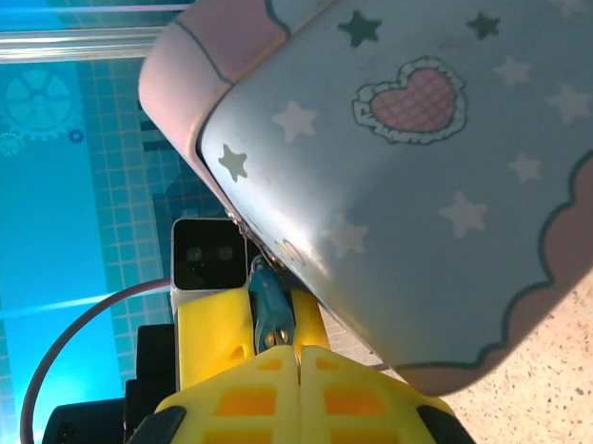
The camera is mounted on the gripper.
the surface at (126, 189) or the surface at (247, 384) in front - the surface at (247, 384)
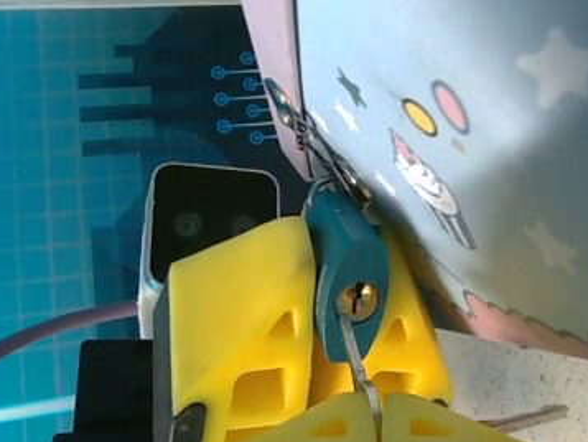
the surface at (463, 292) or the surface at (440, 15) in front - the surface at (440, 15)
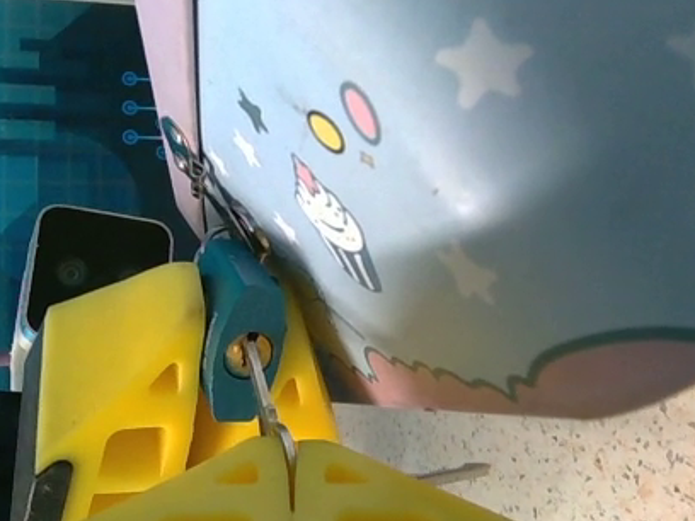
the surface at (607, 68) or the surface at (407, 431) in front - the surface at (607, 68)
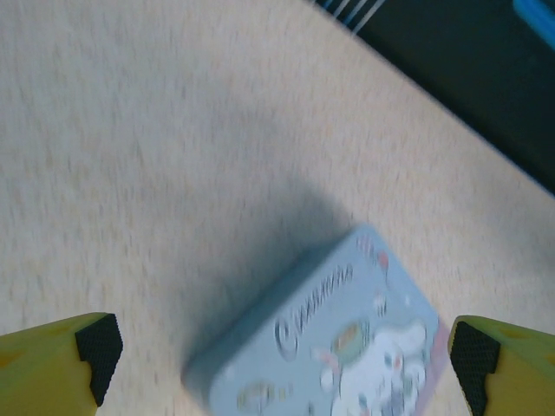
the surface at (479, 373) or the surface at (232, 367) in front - the surface at (479, 373)
